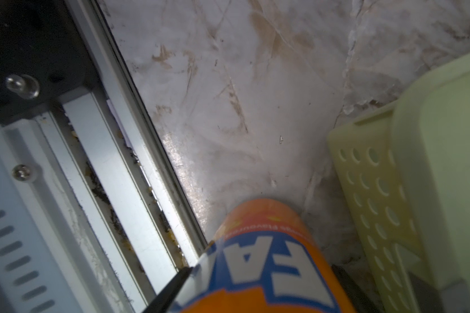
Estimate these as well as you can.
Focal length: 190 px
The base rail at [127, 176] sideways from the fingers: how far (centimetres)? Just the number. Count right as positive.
-9.7
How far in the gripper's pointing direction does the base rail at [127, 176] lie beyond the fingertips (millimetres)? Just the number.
55
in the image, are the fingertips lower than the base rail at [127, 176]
yes
